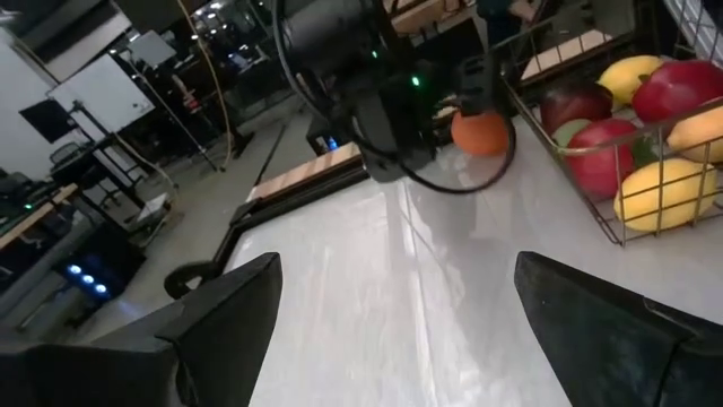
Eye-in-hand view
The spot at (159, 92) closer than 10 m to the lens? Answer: Yes.
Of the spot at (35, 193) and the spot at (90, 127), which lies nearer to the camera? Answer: spot at (35, 193)
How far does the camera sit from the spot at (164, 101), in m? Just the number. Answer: 4.06
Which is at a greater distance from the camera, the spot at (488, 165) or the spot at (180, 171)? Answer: spot at (180, 171)
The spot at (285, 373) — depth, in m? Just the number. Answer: 0.38
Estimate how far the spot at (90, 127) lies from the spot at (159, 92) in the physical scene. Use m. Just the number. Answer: 0.78
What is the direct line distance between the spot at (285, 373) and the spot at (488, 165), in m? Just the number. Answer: 0.35
